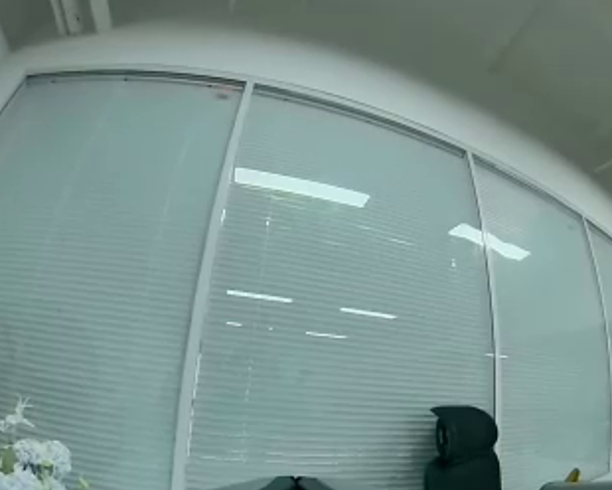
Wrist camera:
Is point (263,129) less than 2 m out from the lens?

Yes

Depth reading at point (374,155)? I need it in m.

1.29 m

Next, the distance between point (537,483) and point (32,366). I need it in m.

1.92 m

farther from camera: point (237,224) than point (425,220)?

No

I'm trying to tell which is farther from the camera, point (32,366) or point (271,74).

Point (271,74)

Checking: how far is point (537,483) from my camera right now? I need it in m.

0.80 m

